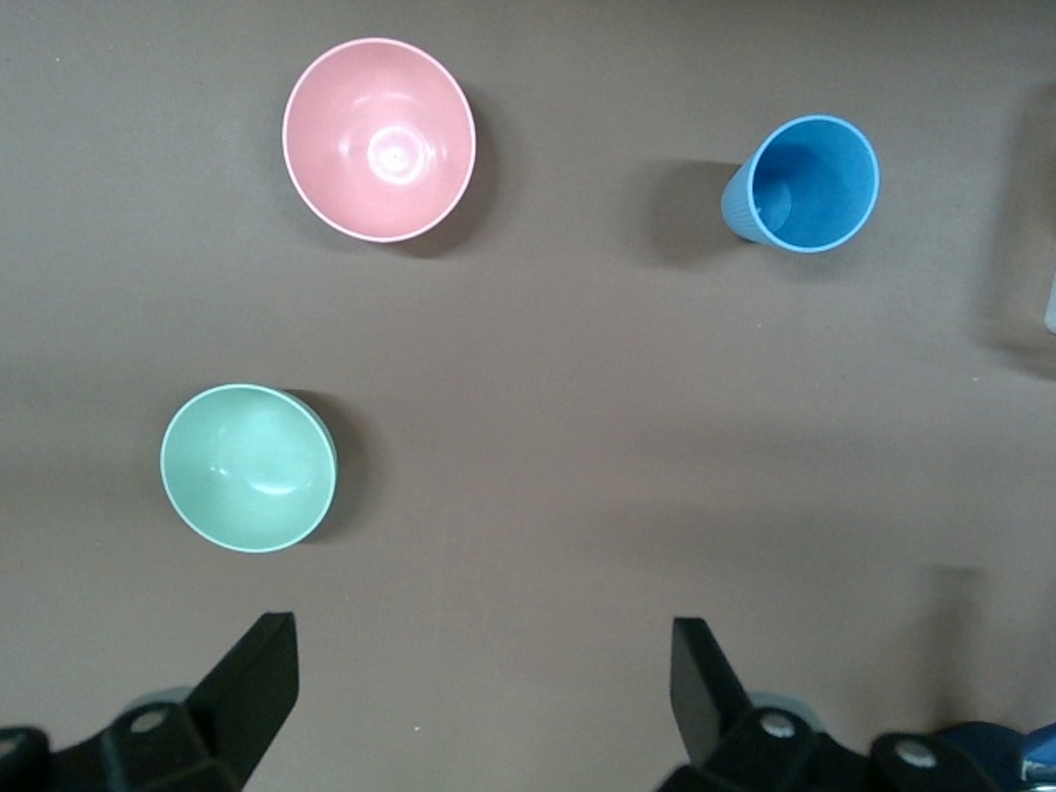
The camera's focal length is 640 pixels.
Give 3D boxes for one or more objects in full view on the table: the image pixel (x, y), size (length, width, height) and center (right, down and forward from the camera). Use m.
1. blue cup: [810, 185], [0.085, 0.078, 0.103], [0.177, -0.143, 0.444] m
2. pink bowl: [378, 137], [0.133, 0.130, 0.048], [-0.105, -0.183, 0.472] m
3. mint green bowl: [249, 469], [0.134, 0.120, 0.046], [-0.223, 0.057, 0.519] m

